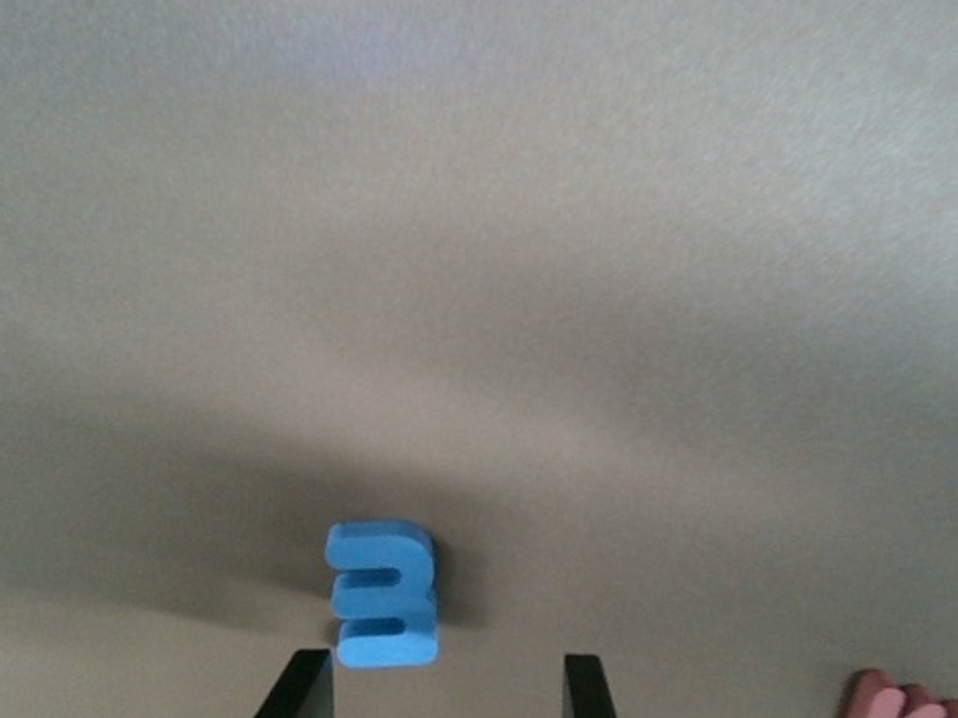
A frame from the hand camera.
the blue E-like lowercase letter - width: 24 mm
the blue E-like lowercase letter z-depth: 182 mm
